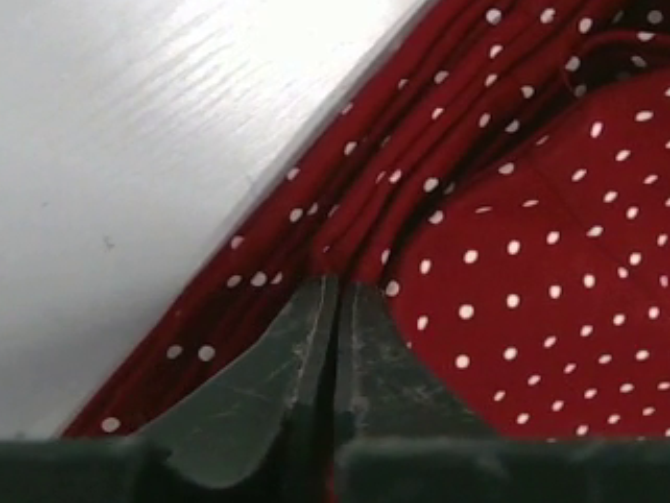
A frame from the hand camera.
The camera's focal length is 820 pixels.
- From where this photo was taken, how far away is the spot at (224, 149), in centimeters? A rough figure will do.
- That's 14 centimeters.
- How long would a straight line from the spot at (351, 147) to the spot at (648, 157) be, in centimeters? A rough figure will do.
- roughly 7 centimeters
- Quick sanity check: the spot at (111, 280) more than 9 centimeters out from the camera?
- Yes
